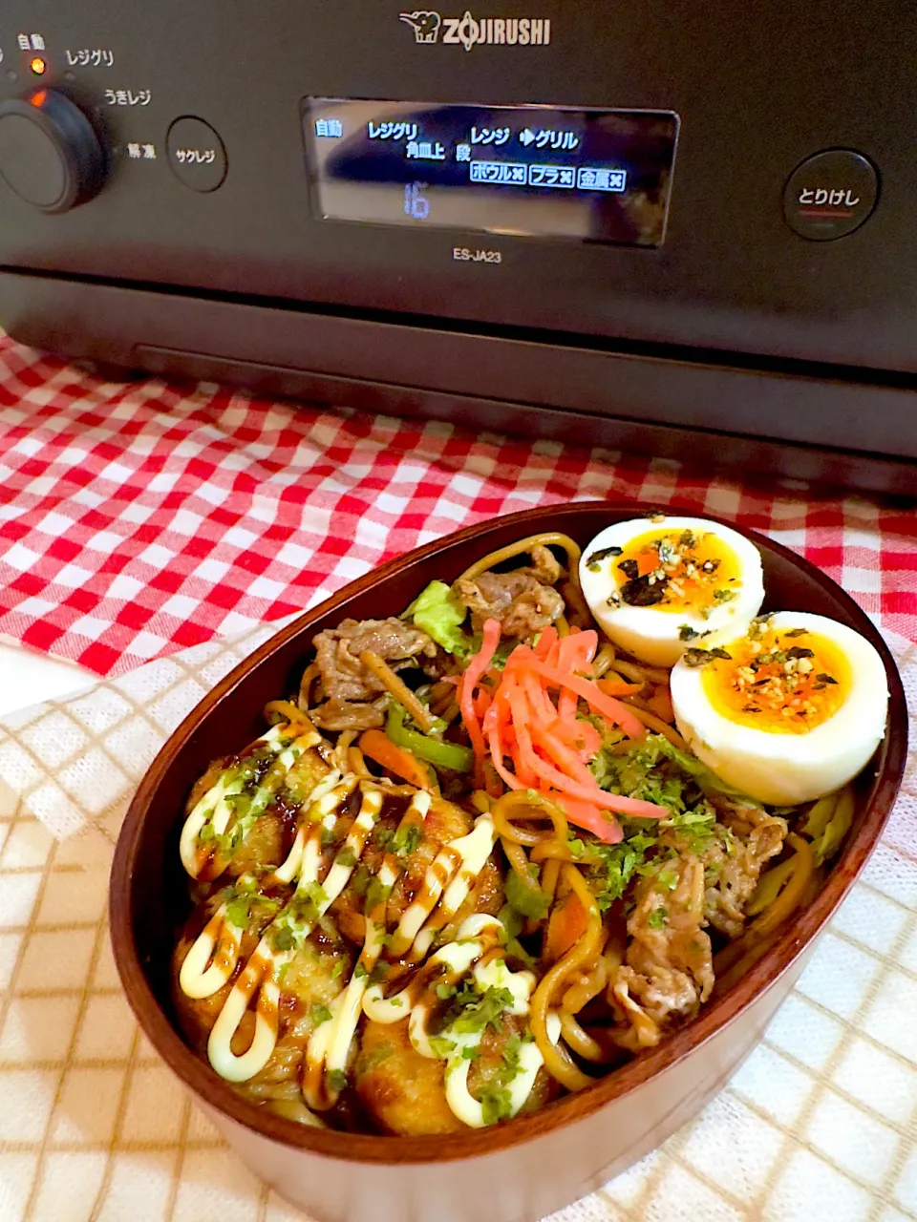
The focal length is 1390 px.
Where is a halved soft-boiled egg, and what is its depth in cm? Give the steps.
Position in the image: (782, 706)
Edge pixels: (675, 714), (887, 699)
Apparent span = √((887 - 675)² + (714 - 699)²) = 213 px
True span ≈ 4.7 cm
Distance = focal length × true span / apparent span = 1390 × 4.7 / 213 = 30.7 cm
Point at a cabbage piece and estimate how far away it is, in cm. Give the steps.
Position in the image: (443, 619)
Edge pixels: (426, 588), (463, 657)
Apparent span = √((463 - 426)² + (657 - 588)²) = 78 px
True span ≈ 1.9 cm
Distance = focal length × true span / apparent span = 1390 × 1.9 / 78 = 33.9 cm
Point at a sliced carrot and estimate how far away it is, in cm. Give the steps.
Position in the image: (394, 758)
Edge pixels: (361, 734), (429, 784)
Apparent span = √((429 - 361)² + (784 - 734)²) = 84 px
True span ≈ 1.9 cm
Distance = focal length × true span / apparent span = 1390 × 1.9 / 84 = 31.4 cm
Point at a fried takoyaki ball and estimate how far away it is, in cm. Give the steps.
Position in the image: (423, 1085)
Edge pixels: (357, 1083), (545, 1073)
Apparent span = √((545 - 357)² + (1083 - 1073)²) = 188 px
True span ≈ 3.5 cm
Distance = focal length × true span / apparent span = 1390 × 3.5 / 188 = 25.9 cm
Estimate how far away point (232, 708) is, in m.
0.316
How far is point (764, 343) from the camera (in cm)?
37.3
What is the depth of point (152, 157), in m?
0.403
